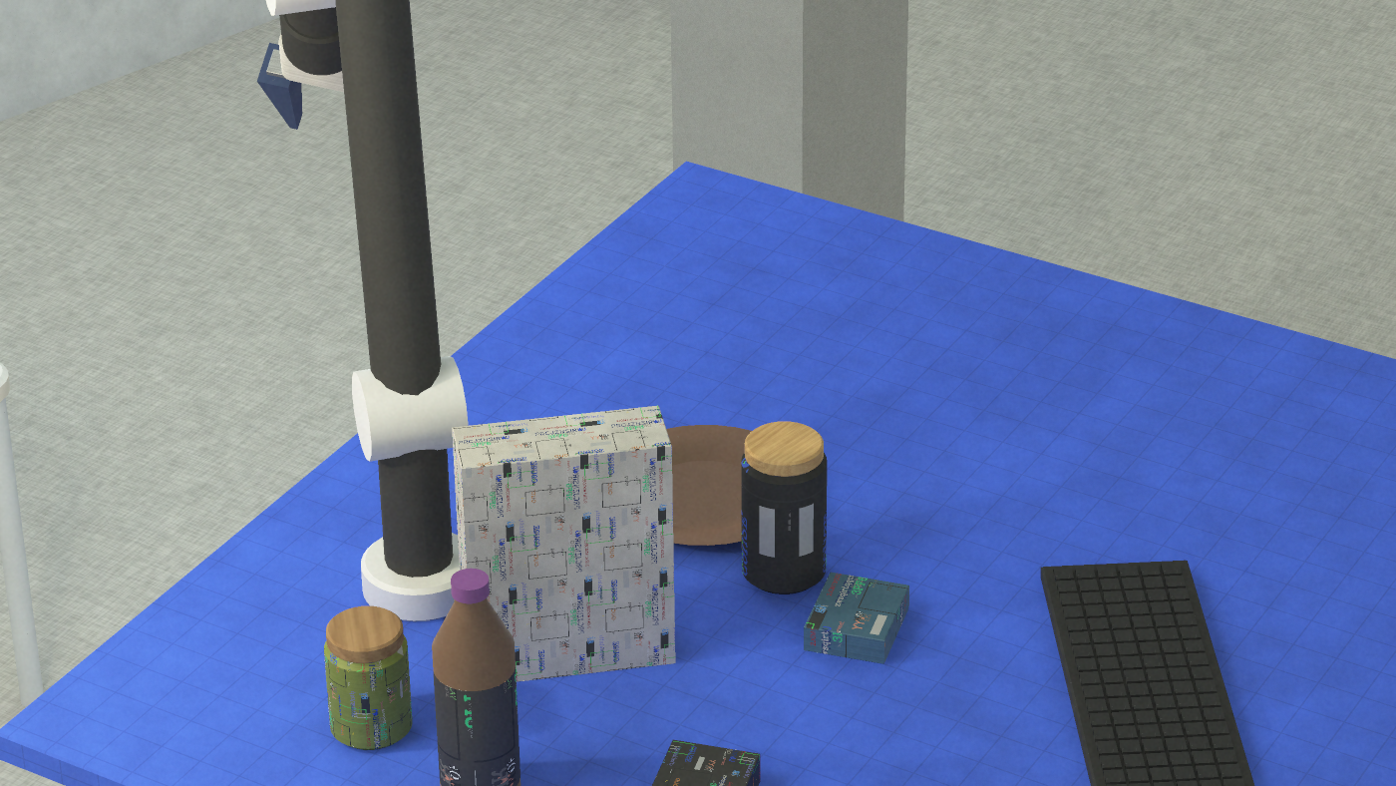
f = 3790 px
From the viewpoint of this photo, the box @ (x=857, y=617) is 3.24 m away.
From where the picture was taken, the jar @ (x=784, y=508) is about 3.26 m away.
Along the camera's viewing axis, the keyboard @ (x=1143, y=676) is 3.18 m out.
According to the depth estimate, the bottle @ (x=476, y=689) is 2.99 m from the camera.
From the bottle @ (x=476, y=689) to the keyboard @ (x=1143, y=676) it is 0.58 m.
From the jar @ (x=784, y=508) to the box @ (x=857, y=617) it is 0.11 m.
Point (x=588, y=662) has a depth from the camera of 3.22 m.
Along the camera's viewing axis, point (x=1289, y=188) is 5.58 m out.
